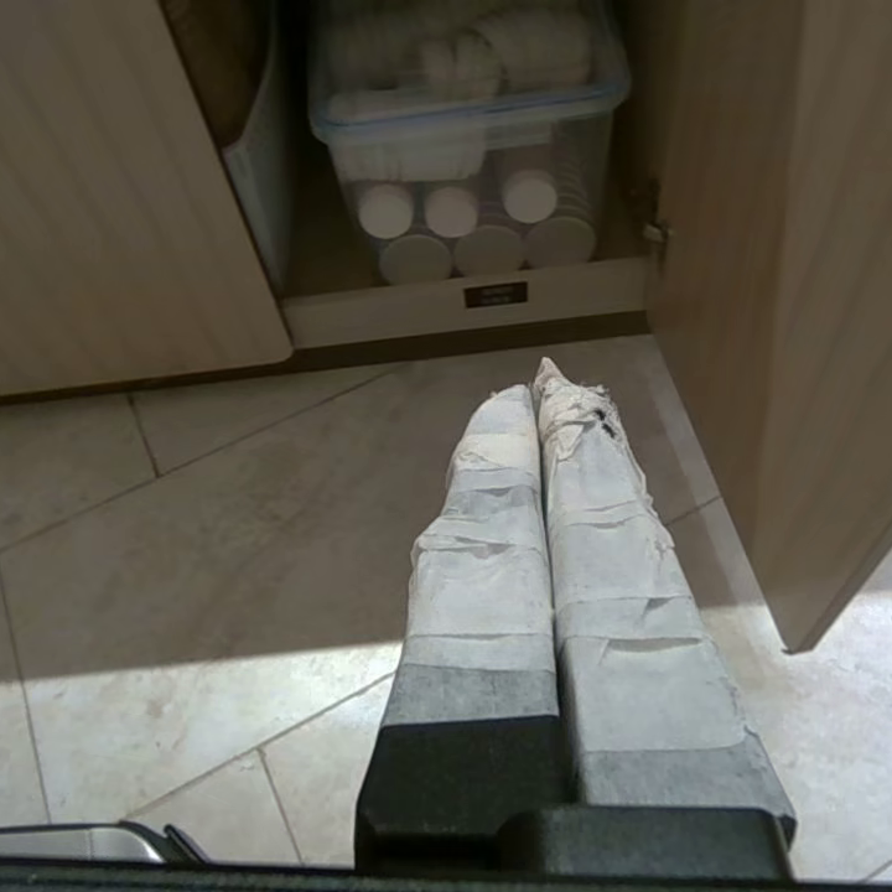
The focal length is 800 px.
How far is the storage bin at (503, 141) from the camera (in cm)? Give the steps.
Actual span ~ 27.2 cm
Edge pixels: (323, 141), (608, 141)
Apparent span = 608 - 323 = 285 px
Distance = focal length * actual span / apparent span = 800 * 27.2 / 285 = 76.4 cm
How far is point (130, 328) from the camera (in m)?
0.84
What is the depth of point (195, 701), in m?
0.74
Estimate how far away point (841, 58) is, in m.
0.43
